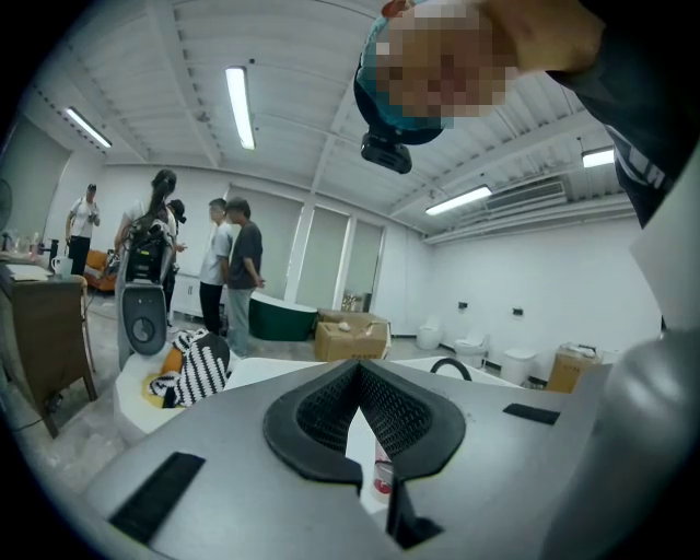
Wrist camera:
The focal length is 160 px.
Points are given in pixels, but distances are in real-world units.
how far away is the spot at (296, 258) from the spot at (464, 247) 352.5 cm
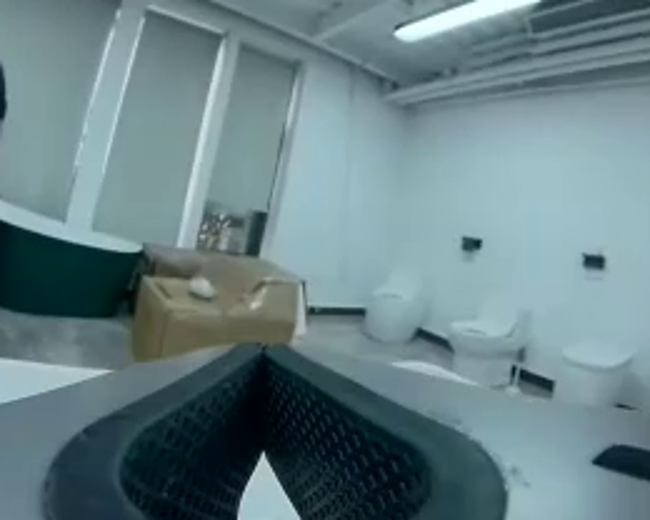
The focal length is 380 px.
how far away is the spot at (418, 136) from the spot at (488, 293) 185.3 cm
